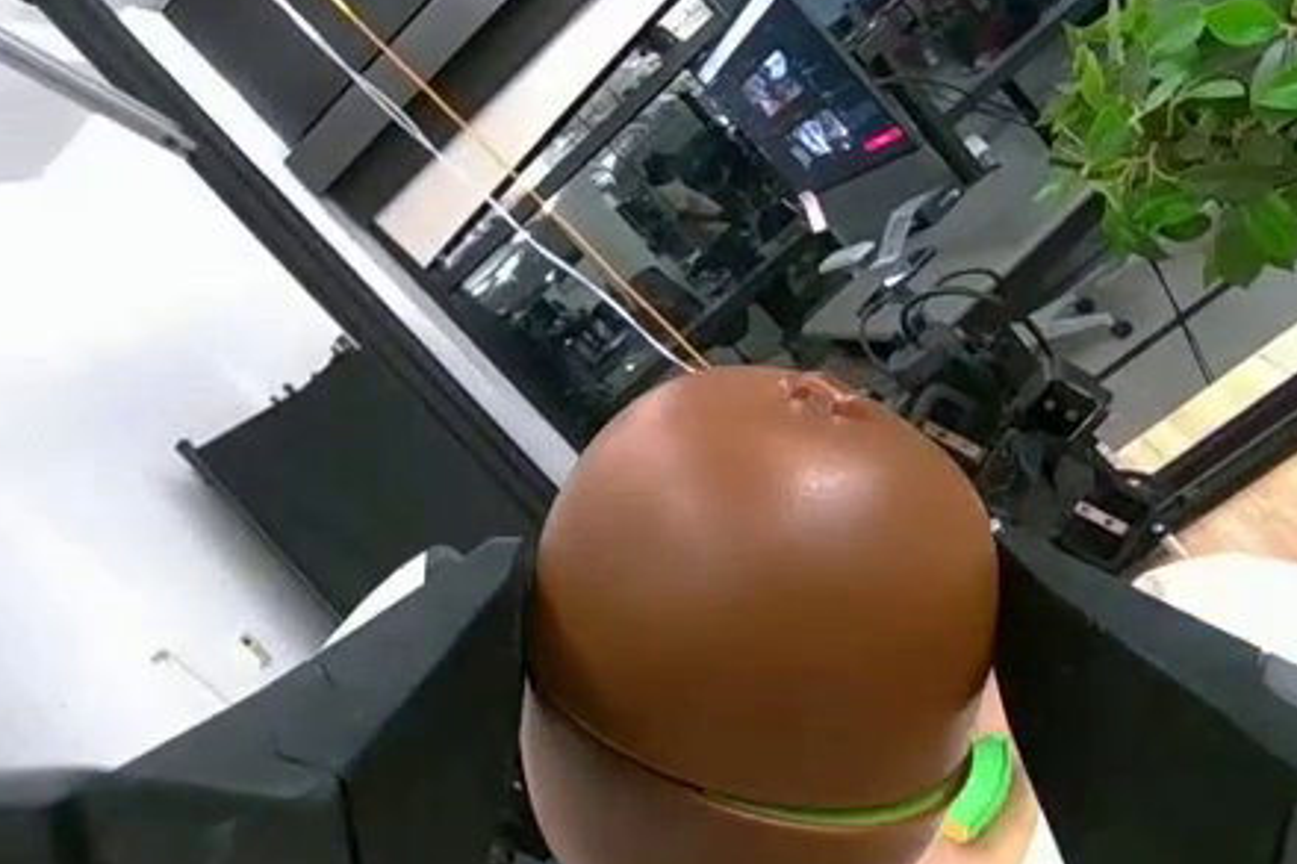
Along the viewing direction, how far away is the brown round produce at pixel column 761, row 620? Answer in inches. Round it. Approximately 4 in
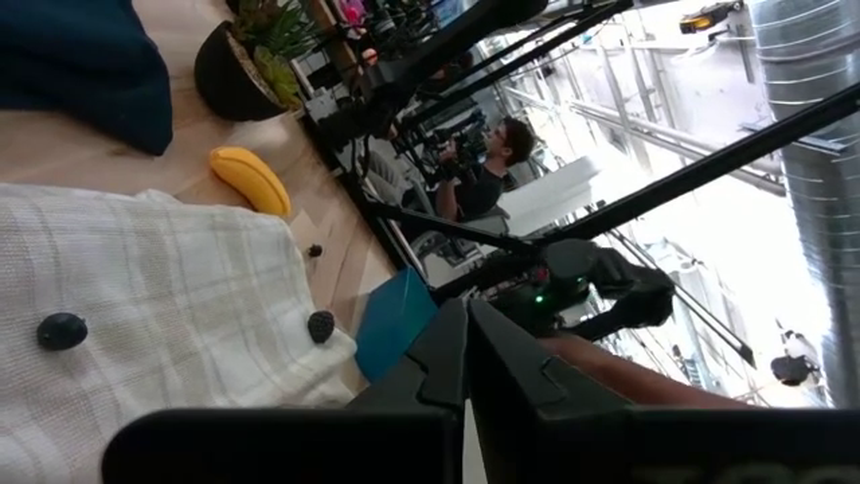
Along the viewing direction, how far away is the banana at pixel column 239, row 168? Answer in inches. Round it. Approximately 16 in
